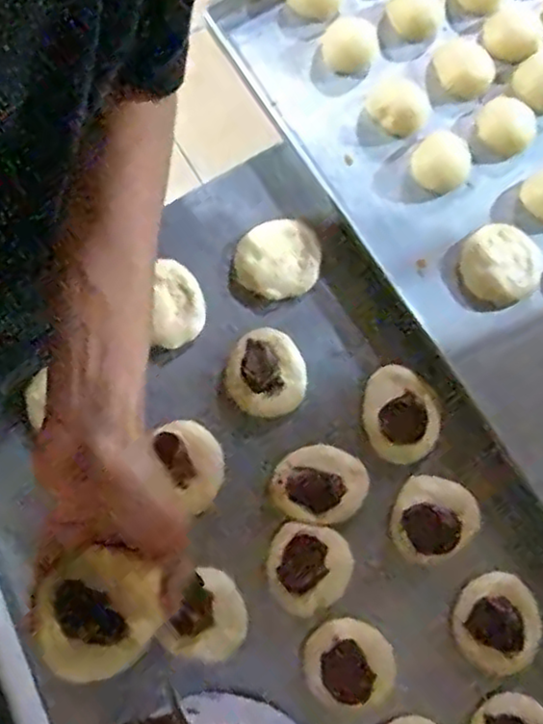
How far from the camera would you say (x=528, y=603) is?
58.4 centimetres

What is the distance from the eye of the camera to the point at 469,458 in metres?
0.600

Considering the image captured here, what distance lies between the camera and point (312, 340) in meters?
0.613

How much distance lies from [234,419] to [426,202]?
27.1 cm

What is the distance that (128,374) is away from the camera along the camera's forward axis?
0.368 meters

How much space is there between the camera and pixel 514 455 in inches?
23.77

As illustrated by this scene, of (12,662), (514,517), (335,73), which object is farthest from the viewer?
(335,73)

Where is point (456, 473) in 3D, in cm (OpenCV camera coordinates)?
(15.6, 9.2, 59.9)

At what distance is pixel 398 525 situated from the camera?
590 mm

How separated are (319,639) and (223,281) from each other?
30.5 centimetres

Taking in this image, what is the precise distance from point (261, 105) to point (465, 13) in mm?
238

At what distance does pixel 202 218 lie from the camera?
0.627 meters

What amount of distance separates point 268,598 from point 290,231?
313mm

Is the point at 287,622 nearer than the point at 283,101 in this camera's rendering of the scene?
Yes

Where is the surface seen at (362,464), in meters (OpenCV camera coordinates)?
(0.076, 0.084, 0.591)

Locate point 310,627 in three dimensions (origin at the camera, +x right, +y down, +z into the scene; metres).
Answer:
(0.030, 0.208, 0.570)

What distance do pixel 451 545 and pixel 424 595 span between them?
0.149ft

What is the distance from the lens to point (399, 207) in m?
0.643

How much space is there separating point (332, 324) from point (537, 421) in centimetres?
19.5

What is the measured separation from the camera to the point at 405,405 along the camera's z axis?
1.984 feet

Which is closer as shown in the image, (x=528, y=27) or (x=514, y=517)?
(x=514, y=517)

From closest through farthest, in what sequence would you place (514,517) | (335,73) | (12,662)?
(12,662) < (514,517) < (335,73)
